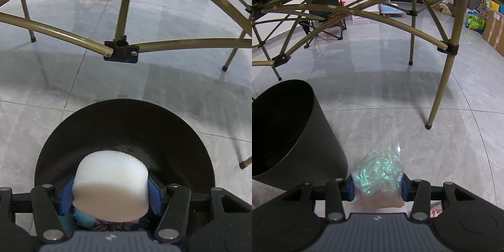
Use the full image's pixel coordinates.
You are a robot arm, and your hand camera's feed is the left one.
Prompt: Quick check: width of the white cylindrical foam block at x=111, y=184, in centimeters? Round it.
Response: 5 centimeters

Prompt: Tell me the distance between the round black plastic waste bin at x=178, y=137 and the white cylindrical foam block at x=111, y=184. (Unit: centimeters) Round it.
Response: 18 centimeters

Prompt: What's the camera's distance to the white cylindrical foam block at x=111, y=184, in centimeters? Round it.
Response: 12 centimeters

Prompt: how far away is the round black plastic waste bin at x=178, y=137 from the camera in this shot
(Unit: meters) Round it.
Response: 0.27 meters

